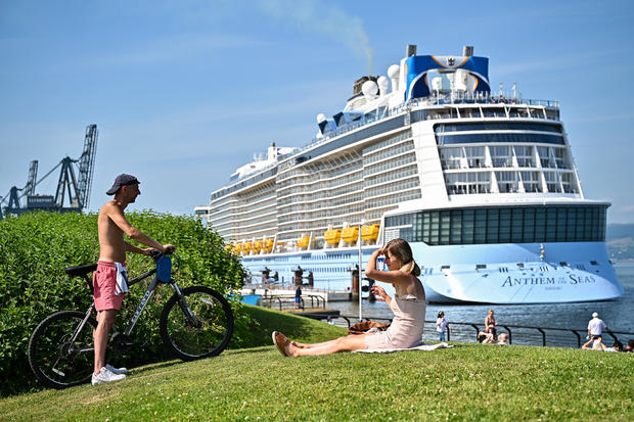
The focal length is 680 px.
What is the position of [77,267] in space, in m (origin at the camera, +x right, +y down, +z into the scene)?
(-3.00, 0.70, 8.54)

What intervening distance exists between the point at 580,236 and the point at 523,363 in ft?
132

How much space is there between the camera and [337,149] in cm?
6375

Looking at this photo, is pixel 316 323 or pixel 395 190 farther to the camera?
pixel 395 190

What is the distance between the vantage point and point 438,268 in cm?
4447

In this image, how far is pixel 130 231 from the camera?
26.5 ft

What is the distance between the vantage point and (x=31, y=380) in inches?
387

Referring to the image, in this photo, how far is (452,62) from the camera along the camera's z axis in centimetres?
5609

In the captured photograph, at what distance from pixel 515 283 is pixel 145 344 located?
1421 inches

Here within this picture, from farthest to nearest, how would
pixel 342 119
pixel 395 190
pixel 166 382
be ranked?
1. pixel 342 119
2. pixel 395 190
3. pixel 166 382

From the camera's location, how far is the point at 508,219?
4394 centimetres

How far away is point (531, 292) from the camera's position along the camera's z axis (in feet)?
137

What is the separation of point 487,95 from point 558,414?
158 feet

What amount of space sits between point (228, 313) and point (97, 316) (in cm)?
187

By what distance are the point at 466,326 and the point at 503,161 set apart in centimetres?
1753

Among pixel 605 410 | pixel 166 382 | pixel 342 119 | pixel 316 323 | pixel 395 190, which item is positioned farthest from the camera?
pixel 342 119

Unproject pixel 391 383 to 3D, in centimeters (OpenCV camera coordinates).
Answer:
(70, 162, 641)

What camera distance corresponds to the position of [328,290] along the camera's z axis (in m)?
62.3

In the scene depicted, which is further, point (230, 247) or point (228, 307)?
point (230, 247)

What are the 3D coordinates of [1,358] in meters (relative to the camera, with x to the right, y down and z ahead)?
(-4.37, 2.04, 9.44)

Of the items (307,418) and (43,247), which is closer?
(307,418)

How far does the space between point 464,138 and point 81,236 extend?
1545 inches

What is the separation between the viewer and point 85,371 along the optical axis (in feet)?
32.7
